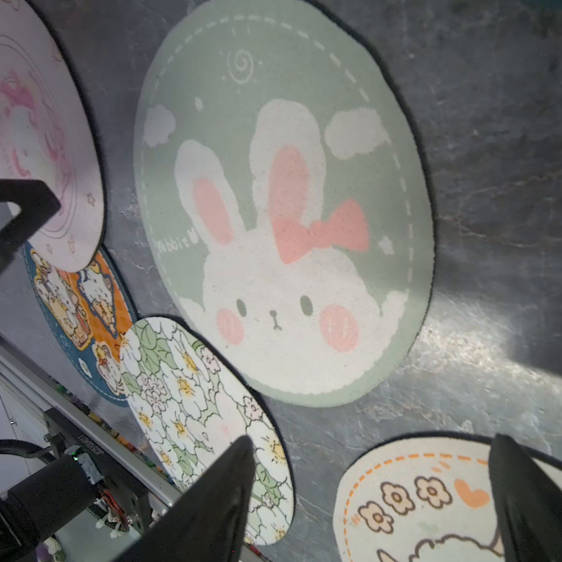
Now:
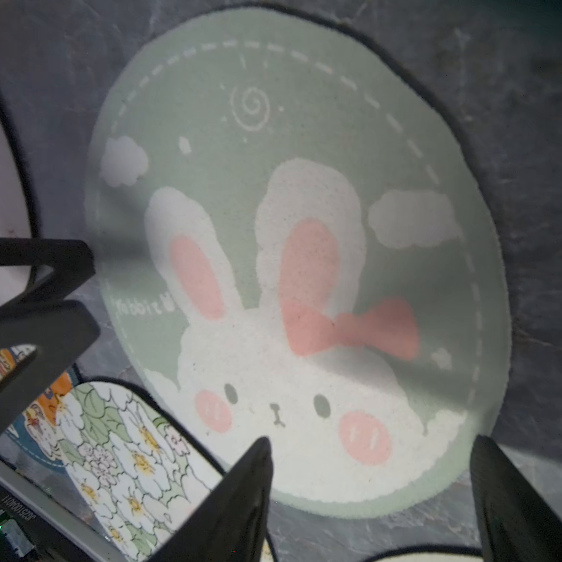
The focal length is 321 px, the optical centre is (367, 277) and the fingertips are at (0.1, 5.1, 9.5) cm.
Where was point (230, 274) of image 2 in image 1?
[235, 203]
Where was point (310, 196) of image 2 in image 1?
[285, 127]
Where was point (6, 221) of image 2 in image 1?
[86, 186]
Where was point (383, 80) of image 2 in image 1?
[325, 28]
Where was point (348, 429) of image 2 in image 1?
[326, 322]
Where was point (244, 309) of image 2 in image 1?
[246, 231]
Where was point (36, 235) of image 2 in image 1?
[106, 196]
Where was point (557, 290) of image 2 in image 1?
[486, 188]
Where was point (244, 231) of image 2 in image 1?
[242, 165]
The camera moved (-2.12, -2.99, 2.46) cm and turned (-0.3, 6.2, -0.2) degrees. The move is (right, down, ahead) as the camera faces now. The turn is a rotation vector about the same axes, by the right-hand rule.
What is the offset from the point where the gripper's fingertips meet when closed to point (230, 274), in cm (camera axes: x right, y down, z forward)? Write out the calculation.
Same point in image 1: (235, 203)
Lens distortion: small, but non-square pixels can throw off triangulation
Depth by eye ~ 11.6 cm
Right of the camera = (x - centre x) * depth / focal length = (230 - 367) * 11.6 / 321 = -5.0 cm
Down from the camera = (y - centre y) * depth / focal length = (274 - 277) * 11.6 / 321 = -0.1 cm
Offset = (right, down, depth) - fingertips = (-5.0, -0.1, 11.6) - (0.1, 5.1, 9.5) = (-5.1, -5.2, 2.1) cm
Would the fingertips close on that exact spot? no
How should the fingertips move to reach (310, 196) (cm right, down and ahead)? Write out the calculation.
Same point in image 1: (285, 127)
Lens distortion: small, but non-square pixels can throw off triangulation
Depth by eye ~ 9.7 cm
Right of the camera = (x - centre x) * depth / focal length = (310 - 367) * 9.7 / 321 = -1.7 cm
Down from the camera = (y - centre y) * depth / focal length = (196 - 277) * 9.7 / 321 = -2.4 cm
Offset = (right, down, depth) - fingertips = (-1.7, -2.4, 9.7) - (0.1, 5.1, 9.5) = (-1.8, -7.5, 0.2) cm
Would the fingertips close on that exact spot? no
